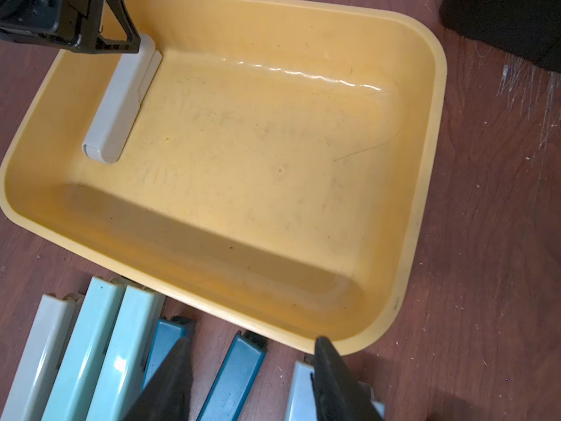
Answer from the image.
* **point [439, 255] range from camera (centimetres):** 26
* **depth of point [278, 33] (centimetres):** 27
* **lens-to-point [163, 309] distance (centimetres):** 27
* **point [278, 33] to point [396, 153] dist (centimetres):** 16
